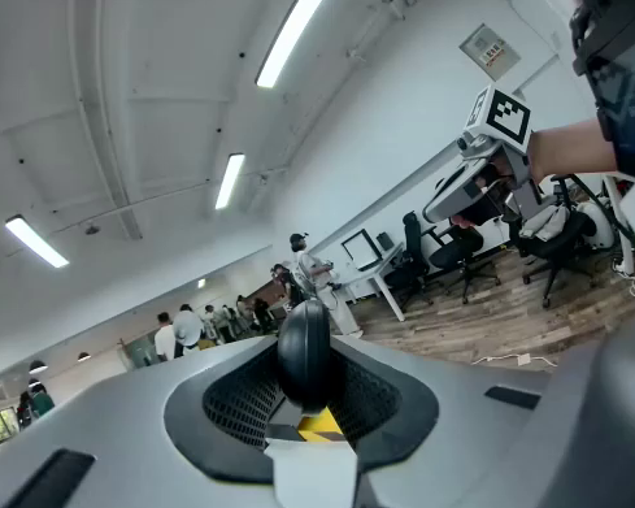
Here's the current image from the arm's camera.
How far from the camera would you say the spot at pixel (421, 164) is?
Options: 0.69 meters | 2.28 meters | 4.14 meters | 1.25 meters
2.28 meters
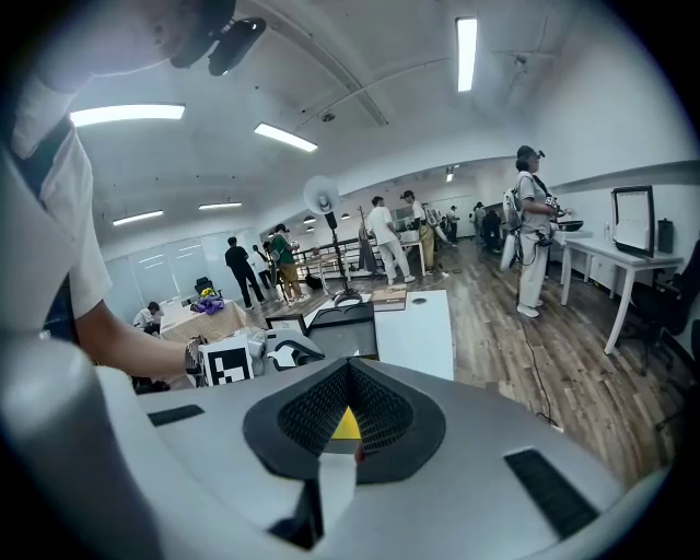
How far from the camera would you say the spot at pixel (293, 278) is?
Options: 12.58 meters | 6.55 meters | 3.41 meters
3.41 meters
